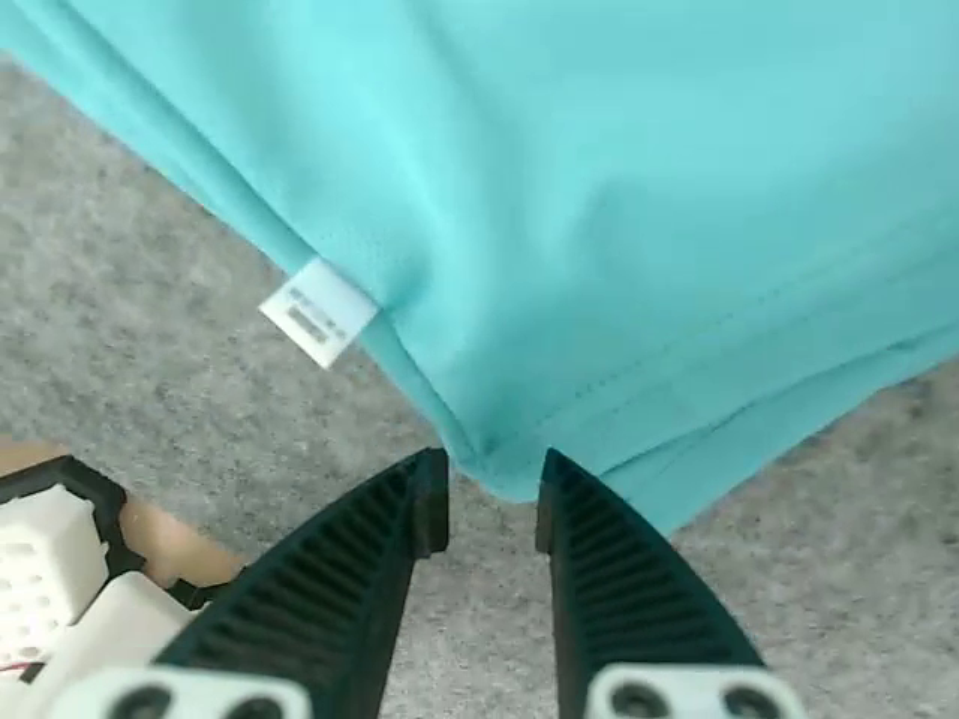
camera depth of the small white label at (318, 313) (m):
0.13
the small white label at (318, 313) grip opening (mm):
17
